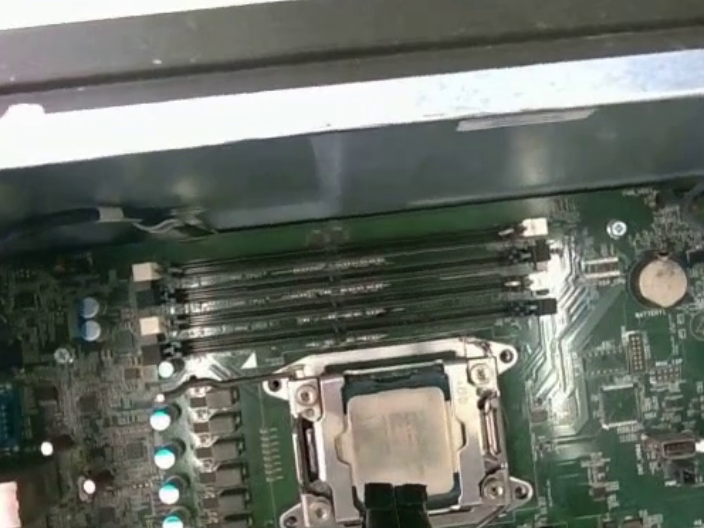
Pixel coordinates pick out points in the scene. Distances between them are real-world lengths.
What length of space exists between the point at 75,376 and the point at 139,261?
5.2 centimetres

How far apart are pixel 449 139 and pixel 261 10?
66 mm

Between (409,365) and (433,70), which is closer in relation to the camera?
(433,70)

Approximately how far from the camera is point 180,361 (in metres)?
0.222

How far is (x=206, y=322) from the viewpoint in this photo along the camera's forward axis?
223mm

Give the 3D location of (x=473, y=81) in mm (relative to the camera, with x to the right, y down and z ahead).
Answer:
(17, -26, 80)

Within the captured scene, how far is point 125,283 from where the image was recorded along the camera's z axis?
0.225 meters

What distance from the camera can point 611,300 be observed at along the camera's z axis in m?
0.229

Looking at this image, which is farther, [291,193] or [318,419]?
[318,419]

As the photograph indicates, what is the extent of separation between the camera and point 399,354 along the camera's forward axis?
0.734 ft

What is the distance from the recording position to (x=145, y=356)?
20.6 cm

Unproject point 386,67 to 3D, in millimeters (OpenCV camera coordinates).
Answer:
(5, -27, 80)

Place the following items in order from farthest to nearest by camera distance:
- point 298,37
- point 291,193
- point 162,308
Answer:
point 162,308 → point 291,193 → point 298,37

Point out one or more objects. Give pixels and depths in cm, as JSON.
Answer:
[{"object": "cpu cover", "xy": [388, 365], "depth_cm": 22.3}]

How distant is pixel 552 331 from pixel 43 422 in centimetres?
20.8

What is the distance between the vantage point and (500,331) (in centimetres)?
22.7

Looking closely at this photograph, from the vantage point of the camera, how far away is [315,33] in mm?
78
